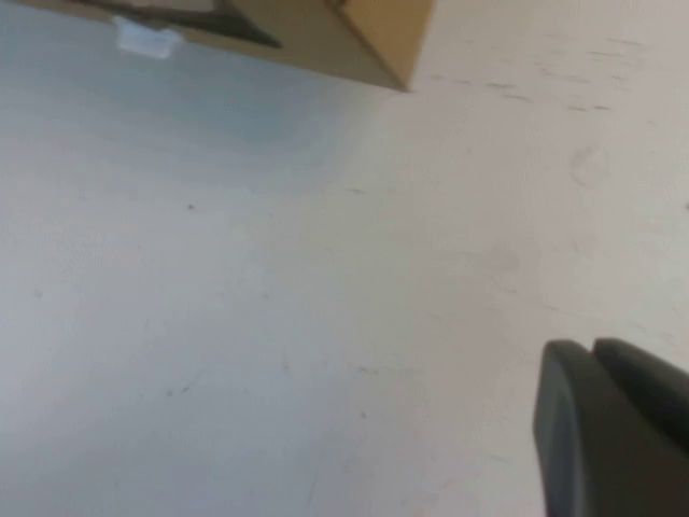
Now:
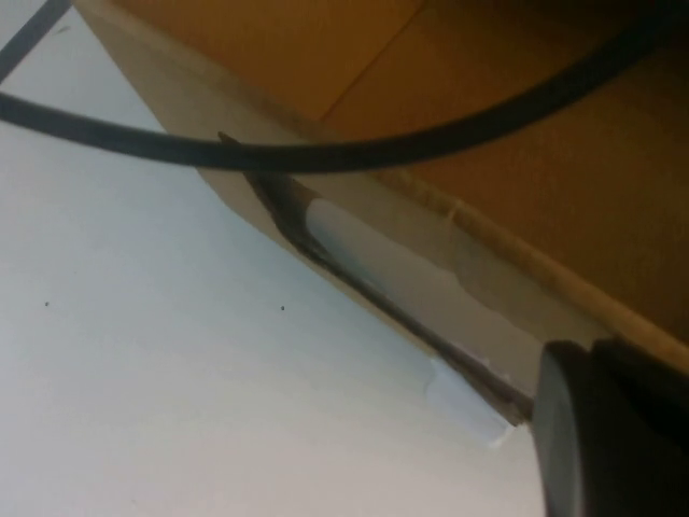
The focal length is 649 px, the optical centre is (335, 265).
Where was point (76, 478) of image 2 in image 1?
[31, 201]
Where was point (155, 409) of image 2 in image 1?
[76, 134]
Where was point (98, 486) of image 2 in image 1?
[48, 199]
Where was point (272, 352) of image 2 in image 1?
[154, 61]
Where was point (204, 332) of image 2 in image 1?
[98, 69]
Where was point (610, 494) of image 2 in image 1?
on the gripper
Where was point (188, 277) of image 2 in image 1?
[77, 37]
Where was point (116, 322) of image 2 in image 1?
[32, 90]
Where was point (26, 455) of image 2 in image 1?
out of view
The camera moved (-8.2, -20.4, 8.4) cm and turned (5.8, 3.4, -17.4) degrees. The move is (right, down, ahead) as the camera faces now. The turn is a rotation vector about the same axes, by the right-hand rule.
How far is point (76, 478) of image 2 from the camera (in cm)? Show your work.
Same point in image 1: (31, 201)
Lens distortion: small
Without the rotation = (31, 201) rotated by (-5.8, -3.4, 17.4) degrees = (11, 170)
Parallax in y = 170 - 478 = -308 px
Pixels from centre = 170 - 265 = -95 px
Depth = (focal length * move down - pixels from centre * move ahead) / parallax = (649 * (-20.4) - (-95) * 8.4) / (-308) = (-13239.6 - (-798)) / (-308) = -12441.6 / (-308) = 40.4 cm
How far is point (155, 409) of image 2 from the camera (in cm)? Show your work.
Same point in image 1: (76, 134)
Lens distortion: small
Without the rotation = (76, 134) rotated by (-5.8, -3.4, 17.4) degrees = (79, 121)
Parallax in y = 121 - 409 = -288 px
Pixels from centre = 121 - 265 = -144 px
Depth = (focal length * move down - pixels from centre * move ahead) / parallax = (649 * (-20.4) - (-144) * 8.4) / (-288) = (-13239.6 - (-1209.6)) / (-288) = -12030 / (-288) = 41.8 cm
